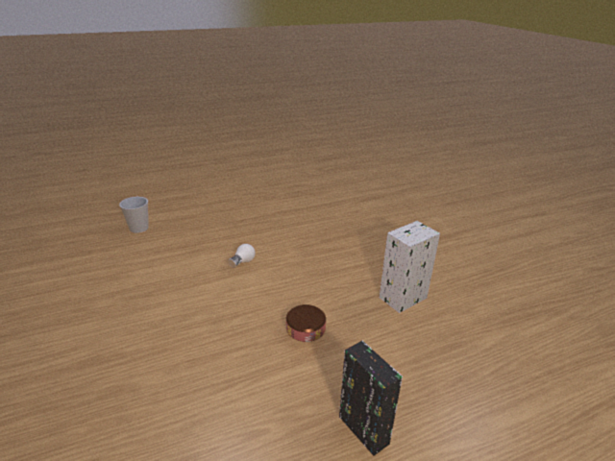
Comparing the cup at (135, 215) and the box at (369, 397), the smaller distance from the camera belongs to the box.
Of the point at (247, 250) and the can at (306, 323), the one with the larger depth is the point at (247, 250).
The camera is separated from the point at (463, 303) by 1.041 m.
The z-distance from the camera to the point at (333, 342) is 0.927 m.
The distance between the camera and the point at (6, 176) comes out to 1.587 m.
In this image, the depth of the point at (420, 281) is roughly 1.000 m.
